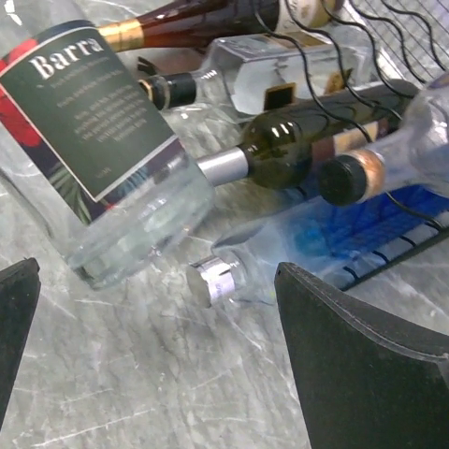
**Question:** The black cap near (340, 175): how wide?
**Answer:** 1.0 in

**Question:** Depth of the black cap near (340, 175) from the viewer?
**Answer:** 8.7 in

